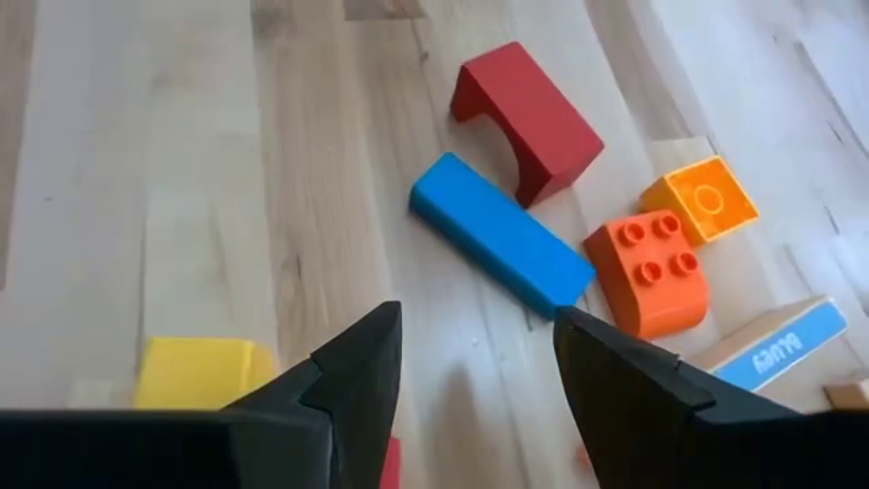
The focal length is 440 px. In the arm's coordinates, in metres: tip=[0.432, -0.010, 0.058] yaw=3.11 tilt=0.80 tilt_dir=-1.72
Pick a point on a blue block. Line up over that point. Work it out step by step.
Blue block: pixel (545, 272)
Where the gripper would land: (448, 364)
Error right in the picture ≈ 0.034 m
Error up in the picture ≈ 0.032 m
Picture right, in the arm's axes = (cos(yaw), sin(yaw)) = (cos(3.11), sin(3.11)) = (-1.000, 0.032)
Picture up, in the arm's axes = (-sin(yaw), cos(yaw)) = (-0.032, -1.000)
Move = error right · picture right + error up · picture up = 0.034 · (-1.000, 0.032) + 0.032 · (-0.032, -1.000) = (-0.035, -0.031) m
Goal = tip + move = (0.432, -0.010) + (-0.035, -0.031) = (0.397, -0.041) m
Length of the move = √((-0.035)² + (-0.031)²) = 0.047 m
Lined up to begin with (within 0.02 m)? 0.047 ≥ 0.02, so no
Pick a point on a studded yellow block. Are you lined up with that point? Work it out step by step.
Studded yellow block: pixel (698, 190)
Where the gripper would land: (448, 364)
Error right in the picture ≈ 0.102 m
Error up in the picture ≈ 0.070 m
Picture right, in the arm's axes = (cos(yaw), sin(yaw)) = (cos(3.11), sin(3.11)) = (-1.000, 0.032)
Picture up, in the arm's axes = (-sin(yaw), cos(yaw)) = (-0.032, -1.000)
Move = error right · picture right + error up · picture up = 0.102 · (-1.000, 0.032) + 0.070 · (-0.032, -1.000) = (-0.104, -0.067) m
Goal = tip + move = (0.432, -0.010) + (-0.104, -0.067) = (0.328, -0.077) m
Length of the move = √((-0.104)² + (-0.067)²) = 0.124 m
Lined up (within 0.02 m)? 0.124 ≥ 0.02, so no
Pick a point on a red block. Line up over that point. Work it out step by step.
Red block: pixel (505, 88)
Where the gripper would land: (448, 364)
Error right in the picture ≈ 0.019 m
Error up in the picture ≈ 0.103 m
Picture right, in the arm's axes = (cos(yaw), sin(yaw)) = (cos(3.11), sin(3.11)) = (-1.000, 0.032)
Picture up, in the arm's axes = (-sin(yaw), cos(yaw)) = (-0.032, -1.000)
Move = error right · picture right + error up · picture up = 0.019 · (-1.000, 0.032) + 0.103 · (-0.032, -1.000) = (-0.022, -0.102) m
Goal = tip + move = (0.432, -0.010) + (-0.022, -0.102) = (0.410, -0.112) m
Length of the move = √((-0.022)² + (-0.102)²) = 0.104 m
Lined up to begin with (within 0.02 m)? 0.104 ≥ 0.02, so no
